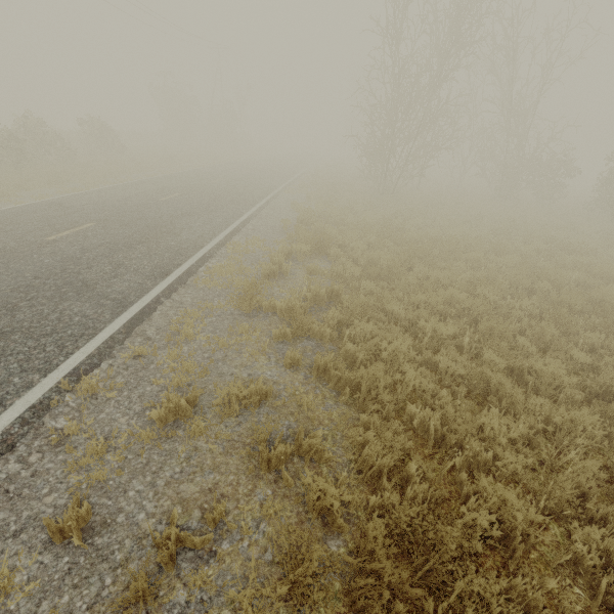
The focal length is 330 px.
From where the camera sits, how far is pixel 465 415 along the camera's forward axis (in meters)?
4.39

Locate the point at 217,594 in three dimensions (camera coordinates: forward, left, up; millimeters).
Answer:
(2542, 701, -2252)

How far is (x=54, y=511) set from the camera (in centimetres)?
300

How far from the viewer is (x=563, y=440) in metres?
4.31

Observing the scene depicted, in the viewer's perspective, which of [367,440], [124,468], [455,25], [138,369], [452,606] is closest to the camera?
[452,606]

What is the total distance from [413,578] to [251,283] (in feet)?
16.0

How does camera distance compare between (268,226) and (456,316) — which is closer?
(456,316)

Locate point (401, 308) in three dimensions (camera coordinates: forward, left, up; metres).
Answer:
(6.72, -1.96, -0.03)

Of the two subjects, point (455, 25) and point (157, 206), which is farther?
point (455, 25)

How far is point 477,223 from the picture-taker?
1568 cm

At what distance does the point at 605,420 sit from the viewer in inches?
182

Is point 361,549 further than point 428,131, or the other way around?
point 428,131

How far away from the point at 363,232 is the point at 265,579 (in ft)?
37.9

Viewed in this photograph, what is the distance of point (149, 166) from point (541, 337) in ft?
81.0

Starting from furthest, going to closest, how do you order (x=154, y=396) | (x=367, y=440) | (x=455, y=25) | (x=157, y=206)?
1. (x=455, y=25)
2. (x=157, y=206)
3. (x=154, y=396)
4. (x=367, y=440)

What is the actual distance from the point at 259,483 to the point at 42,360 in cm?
348

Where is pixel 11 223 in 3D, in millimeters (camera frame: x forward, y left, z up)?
(9327, 8190, 2309)

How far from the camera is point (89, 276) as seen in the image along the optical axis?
680 cm

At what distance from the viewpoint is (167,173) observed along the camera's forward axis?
816 inches

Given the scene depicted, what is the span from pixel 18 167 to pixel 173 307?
18.1 meters

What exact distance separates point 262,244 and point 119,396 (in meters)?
7.06

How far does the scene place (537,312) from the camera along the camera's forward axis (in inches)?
292

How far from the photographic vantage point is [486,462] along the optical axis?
12.4 feet
